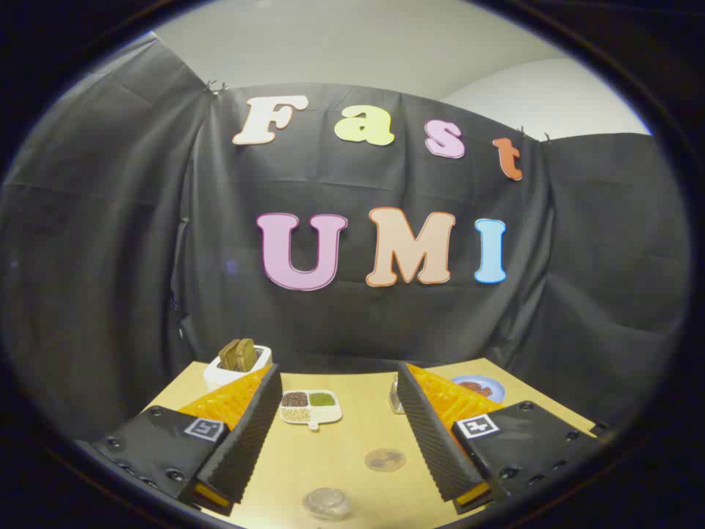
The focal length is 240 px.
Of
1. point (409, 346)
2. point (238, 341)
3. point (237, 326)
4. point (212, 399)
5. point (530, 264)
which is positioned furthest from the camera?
point (530, 264)

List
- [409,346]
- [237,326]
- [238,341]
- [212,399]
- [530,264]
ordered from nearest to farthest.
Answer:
[212,399], [238,341], [237,326], [409,346], [530,264]

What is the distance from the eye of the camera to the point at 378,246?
810mm

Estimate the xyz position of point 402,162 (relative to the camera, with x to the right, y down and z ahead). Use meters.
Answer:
(0.186, -0.440, 0.814)

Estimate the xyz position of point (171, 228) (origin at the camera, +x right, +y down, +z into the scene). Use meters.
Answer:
(-0.620, -0.149, 0.650)

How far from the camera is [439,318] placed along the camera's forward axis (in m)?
0.864

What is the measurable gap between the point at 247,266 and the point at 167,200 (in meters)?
0.414

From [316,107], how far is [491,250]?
3.209 ft

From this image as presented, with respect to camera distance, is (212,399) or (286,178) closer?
(212,399)

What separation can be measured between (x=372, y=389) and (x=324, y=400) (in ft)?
0.514

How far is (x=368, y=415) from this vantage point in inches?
19.08

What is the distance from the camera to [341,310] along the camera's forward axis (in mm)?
803

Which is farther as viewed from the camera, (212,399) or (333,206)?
(333,206)

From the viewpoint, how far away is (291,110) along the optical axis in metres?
0.730

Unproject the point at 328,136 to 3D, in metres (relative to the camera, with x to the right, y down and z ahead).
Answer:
(-0.084, -0.541, 0.766)

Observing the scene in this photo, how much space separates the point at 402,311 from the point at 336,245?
0.356m

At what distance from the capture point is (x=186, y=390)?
0.452 meters

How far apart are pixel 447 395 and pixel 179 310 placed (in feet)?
2.935

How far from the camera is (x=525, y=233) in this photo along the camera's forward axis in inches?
37.14

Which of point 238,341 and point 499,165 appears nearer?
point 238,341

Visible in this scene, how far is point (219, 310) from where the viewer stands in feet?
2.395

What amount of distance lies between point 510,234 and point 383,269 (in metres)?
0.653

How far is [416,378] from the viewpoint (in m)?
0.115
